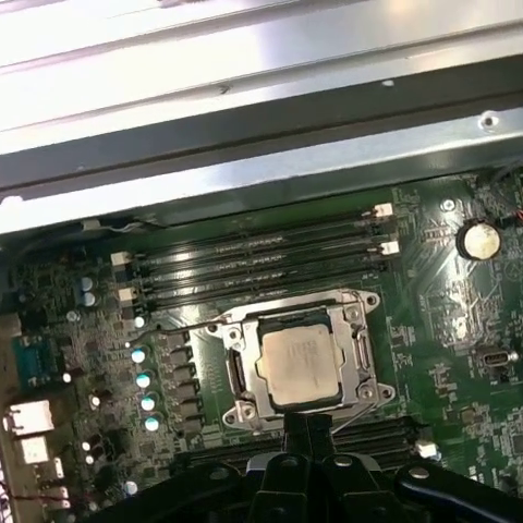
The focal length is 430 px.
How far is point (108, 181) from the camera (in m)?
0.10
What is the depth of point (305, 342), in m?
0.24
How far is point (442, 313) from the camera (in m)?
0.25
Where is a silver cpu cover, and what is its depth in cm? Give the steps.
Pixel: (299, 351)
Endpoints: (228, 372), (370, 349)
Apparent span = √((370 − 228)² + (372 − 349)²) = 144 px
Physical span ≈ 8.3 cm
Distance = focal length × physical span / apparent span = 430 × 8.3 / 144 = 24.8 cm
